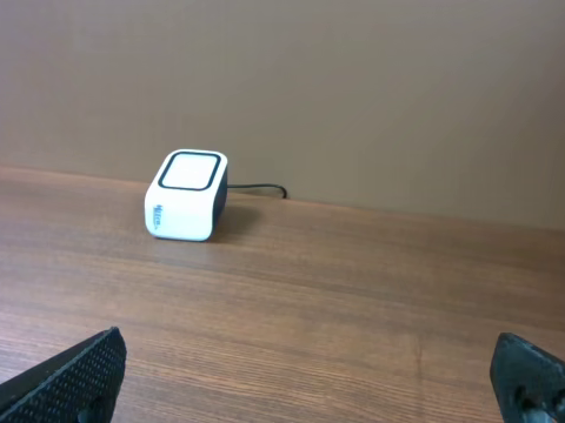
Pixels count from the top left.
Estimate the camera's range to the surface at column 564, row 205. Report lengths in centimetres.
I'd say 56.3 cm.
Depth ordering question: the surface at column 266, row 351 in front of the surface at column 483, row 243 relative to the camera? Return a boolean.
true
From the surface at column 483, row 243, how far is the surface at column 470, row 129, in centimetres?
Straight line: 16.9 cm.
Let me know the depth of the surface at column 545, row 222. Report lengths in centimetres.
About 58.1 cm from the camera.
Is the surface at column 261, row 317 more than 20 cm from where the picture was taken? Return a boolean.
true
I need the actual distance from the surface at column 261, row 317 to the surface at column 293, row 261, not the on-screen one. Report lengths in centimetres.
Just about 11.1 cm.
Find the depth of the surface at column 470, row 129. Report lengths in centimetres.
Approximately 54.5 cm.
